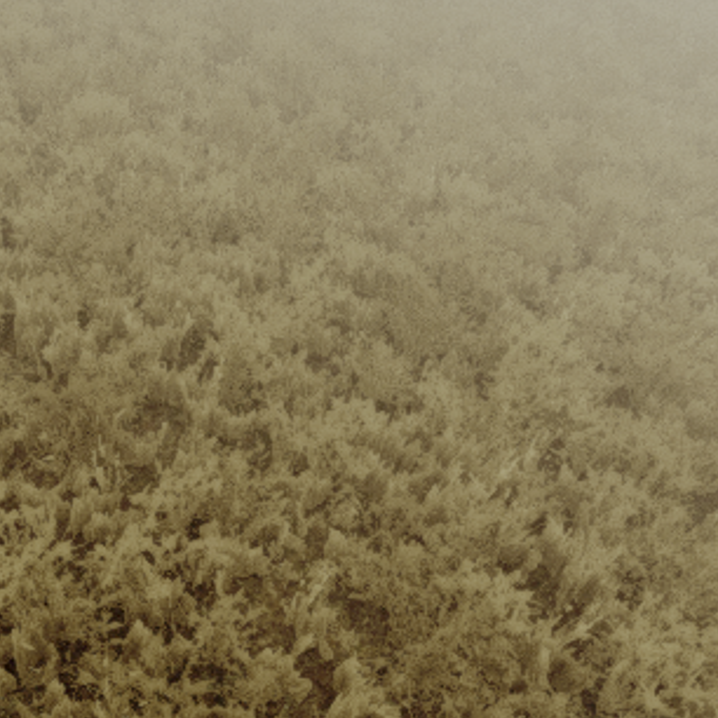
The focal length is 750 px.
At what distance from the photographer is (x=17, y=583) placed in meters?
3.30

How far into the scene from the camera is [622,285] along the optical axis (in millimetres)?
7821

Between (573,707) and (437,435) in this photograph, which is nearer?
(573,707)

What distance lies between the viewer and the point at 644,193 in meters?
8.63

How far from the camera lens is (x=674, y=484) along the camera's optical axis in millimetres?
5599

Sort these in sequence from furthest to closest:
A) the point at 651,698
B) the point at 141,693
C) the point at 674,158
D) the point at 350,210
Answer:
1. the point at 674,158
2. the point at 350,210
3. the point at 651,698
4. the point at 141,693

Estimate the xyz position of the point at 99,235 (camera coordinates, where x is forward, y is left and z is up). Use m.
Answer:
(6.04, 2.11, 0.98)

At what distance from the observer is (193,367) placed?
531 cm

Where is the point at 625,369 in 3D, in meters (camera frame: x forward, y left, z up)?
(6.66, -2.08, -0.16)

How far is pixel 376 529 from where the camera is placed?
15.6 ft

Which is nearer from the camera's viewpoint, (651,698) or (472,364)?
(651,698)

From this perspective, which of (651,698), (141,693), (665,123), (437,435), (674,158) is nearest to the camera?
(141,693)

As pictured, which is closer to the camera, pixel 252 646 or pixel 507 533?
pixel 252 646

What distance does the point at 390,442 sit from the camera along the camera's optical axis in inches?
207

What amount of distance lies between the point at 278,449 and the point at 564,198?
18.5 ft

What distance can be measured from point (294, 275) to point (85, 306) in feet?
5.67

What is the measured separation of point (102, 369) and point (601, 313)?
14.5ft

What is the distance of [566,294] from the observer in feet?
24.1

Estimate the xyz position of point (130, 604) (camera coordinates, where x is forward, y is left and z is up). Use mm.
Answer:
(3669, 1202, -1288)

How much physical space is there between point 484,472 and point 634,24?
12475mm

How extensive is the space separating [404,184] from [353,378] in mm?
2893

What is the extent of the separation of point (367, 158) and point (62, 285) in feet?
13.5

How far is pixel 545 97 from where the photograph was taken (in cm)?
1133
